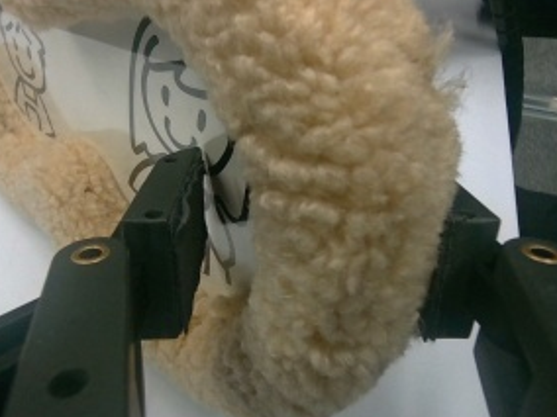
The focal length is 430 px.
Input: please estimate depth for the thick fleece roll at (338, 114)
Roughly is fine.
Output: 6 centimetres
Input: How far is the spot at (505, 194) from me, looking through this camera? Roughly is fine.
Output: 18 centimetres
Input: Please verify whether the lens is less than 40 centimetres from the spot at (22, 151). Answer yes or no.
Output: Yes
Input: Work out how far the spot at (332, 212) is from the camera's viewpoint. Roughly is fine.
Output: 7 centimetres
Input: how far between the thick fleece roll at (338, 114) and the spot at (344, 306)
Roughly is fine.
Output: 3 centimetres
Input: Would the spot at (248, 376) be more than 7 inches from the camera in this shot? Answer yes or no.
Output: No
